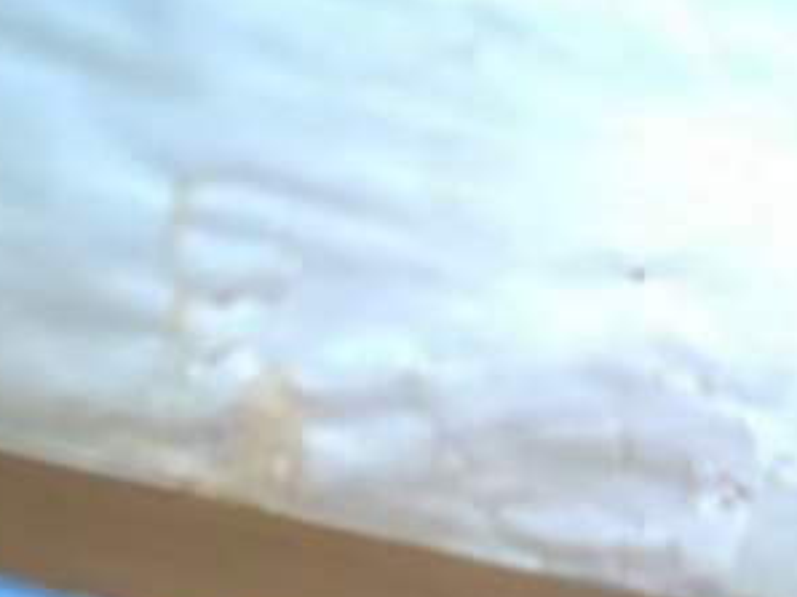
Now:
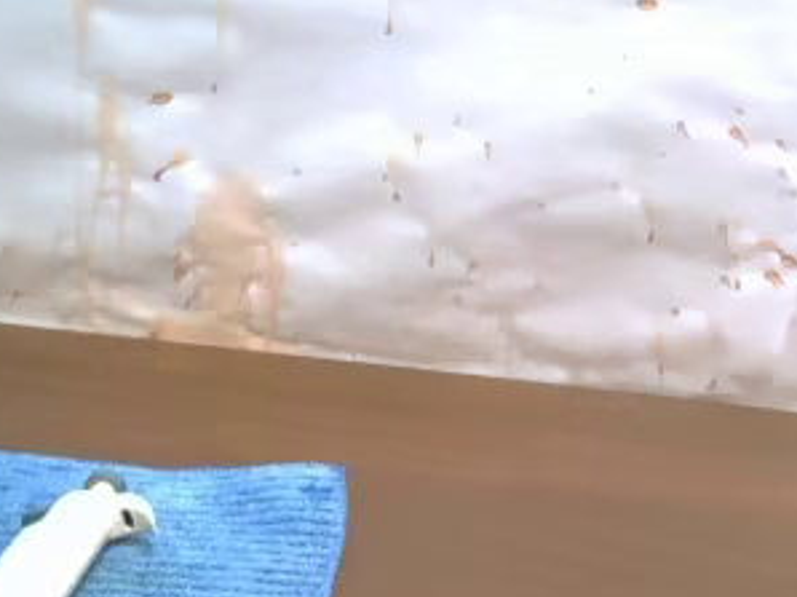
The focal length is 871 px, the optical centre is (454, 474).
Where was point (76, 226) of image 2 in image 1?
[135, 392]
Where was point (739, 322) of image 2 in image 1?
[695, 539]
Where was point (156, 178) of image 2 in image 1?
[211, 362]
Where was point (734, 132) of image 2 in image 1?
[702, 385]
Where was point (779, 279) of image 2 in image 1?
[732, 508]
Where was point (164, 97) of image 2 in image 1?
[228, 300]
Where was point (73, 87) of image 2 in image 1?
[155, 284]
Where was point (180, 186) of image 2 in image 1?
[230, 371]
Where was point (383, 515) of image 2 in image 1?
out of view
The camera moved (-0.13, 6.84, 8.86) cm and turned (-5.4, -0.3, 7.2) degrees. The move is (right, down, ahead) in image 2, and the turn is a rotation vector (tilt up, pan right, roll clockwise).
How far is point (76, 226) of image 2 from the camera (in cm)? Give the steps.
Same point in image 1: (135, 392)
Lens distortion: small
Without the rotation = (135, 392) rotated by (5.4, 0.3, -7.2) degrees = (124, 350)
Parallax in y = 350 - 226 = 124 px
Pixels from centre = 350 - 474 = -124 px
Depth = (focal length · move down - pixels from centre · move ahead) / parallax = (871 · 6.84 - (-124) · 8.86) / 124 = (5957.64 - (-1098.64)) / 124 = 7056.28 / 124 = 56.9 cm
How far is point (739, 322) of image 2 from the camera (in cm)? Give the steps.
Same point in image 1: (695, 539)
Lens distortion: small
Without the rotation = (695, 539) rotated by (5.4, 0.3, -7.2) degrees = (701, 426)
Parallax in y = 426 - 322 = 104 px
Pixels from centre = 426 - 474 = -48 px
Depth = (focal length · move down - pixels from centre · move ahead) / parallax = (871 · 6.84 - (-48) · 8.86) / 104 = (5957.64 - (-425.28)) / 104 = 6382.92 / 104 = 61.4 cm
